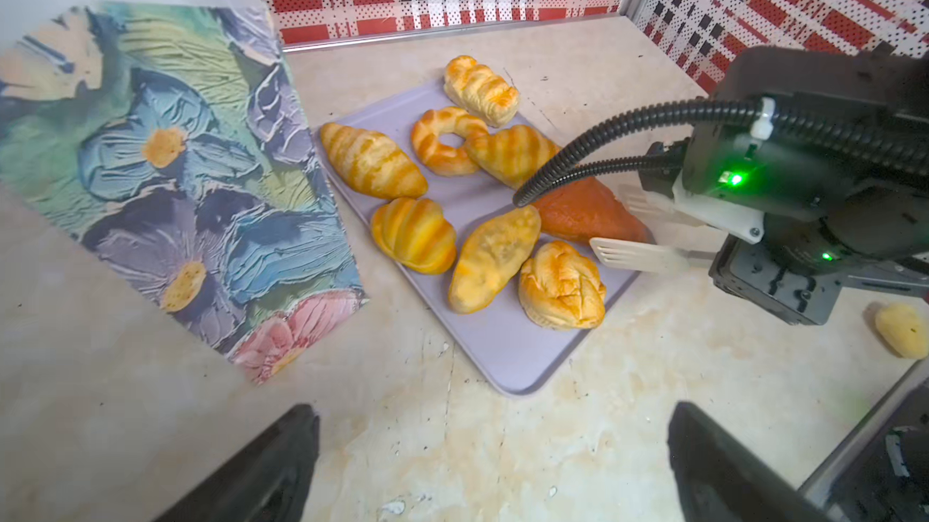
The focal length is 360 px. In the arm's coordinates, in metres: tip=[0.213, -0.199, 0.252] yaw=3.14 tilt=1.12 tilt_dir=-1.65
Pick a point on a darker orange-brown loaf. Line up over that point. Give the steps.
Darker orange-brown loaf: pixel (577, 220)
Going straight down, the gripper lands at: (441, 485)
Error right in the image ≈ 0.134 m
Error up in the image ≈ 0.227 m
Image right, in the arm's axes = (cos(yaw), sin(yaw)) = (cos(3.14), sin(3.14)) = (-1.000, 0.002)
Image up, in the arm's axes = (-sin(yaw), cos(yaw)) = (-0.002, -1.000)
Move = error right * image right + error up * image up = 0.134 * (-1.000, 0.002) + 0.227 * (-0.002, -1.000) = (-0.134, -0.227) m
New position = tip + move = (0.213, -0.199) + (-0.134, -0.227) = (0.079, -0.426) m
Distance to move = sqrt((-0.134)^2 + (-0.227)^2) = 0.264 m
Already lined up (within 0.02 m)? 0.264 >= 0.02, so no
